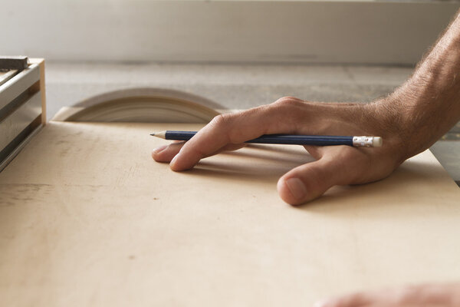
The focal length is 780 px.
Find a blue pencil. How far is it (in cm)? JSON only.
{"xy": [290, 140], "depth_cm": 56.6}
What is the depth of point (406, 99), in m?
0.60
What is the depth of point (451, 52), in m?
0.60
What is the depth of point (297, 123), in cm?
57.6
